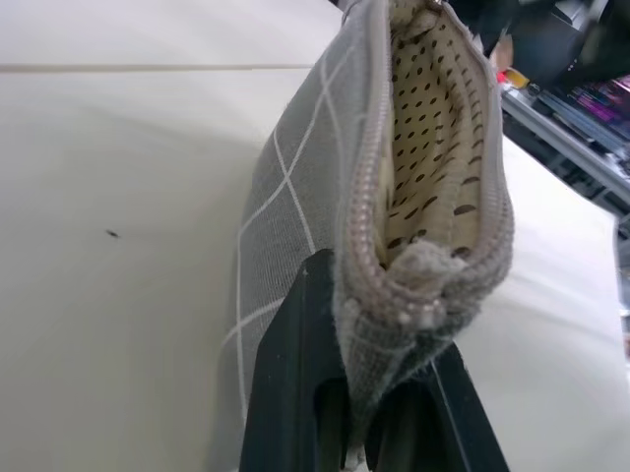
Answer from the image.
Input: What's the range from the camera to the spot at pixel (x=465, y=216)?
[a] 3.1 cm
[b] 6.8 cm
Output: b
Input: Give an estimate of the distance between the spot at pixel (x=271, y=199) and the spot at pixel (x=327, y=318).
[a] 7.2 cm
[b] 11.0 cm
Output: a
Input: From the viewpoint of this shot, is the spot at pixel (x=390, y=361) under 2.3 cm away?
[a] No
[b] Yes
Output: a
